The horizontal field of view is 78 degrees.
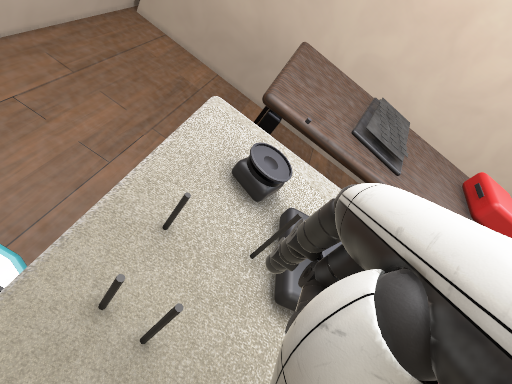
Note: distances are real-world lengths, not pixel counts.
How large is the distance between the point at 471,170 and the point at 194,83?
6.999ft

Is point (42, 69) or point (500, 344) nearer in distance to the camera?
point (500, 344)

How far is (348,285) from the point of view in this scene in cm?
10.4

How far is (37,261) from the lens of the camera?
0.415m

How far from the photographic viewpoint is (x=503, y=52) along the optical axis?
6.251 ft

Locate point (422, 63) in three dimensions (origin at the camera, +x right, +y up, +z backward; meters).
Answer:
(1.078, 0.832, -2.054)

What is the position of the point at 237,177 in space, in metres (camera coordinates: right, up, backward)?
(-0.041, 0.032, -0.700)

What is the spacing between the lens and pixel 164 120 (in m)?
1.817

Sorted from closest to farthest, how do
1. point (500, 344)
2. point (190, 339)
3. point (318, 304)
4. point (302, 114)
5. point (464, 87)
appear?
point (500, 344)
point (318, 304)
point (190, 339)
point (302, 114)
point (464, 87)

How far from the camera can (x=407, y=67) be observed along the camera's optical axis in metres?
2.091

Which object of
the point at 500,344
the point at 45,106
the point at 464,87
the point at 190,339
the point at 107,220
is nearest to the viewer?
the point at 500,344

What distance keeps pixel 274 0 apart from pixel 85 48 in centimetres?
120.7

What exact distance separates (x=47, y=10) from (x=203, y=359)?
1.996 meters

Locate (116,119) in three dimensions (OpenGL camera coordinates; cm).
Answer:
(-71.3, 37.0, -162.1)

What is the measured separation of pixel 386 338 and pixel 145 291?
432mm

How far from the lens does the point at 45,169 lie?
1258 mm

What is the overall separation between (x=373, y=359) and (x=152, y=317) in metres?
0.418

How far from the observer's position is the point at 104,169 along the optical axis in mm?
1406

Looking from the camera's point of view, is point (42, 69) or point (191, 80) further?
point (191, 80)

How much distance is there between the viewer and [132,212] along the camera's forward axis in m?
0.525

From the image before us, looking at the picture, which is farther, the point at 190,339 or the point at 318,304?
the point at 190,339

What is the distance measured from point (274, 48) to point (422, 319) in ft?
7.900

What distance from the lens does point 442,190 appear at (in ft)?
4.847
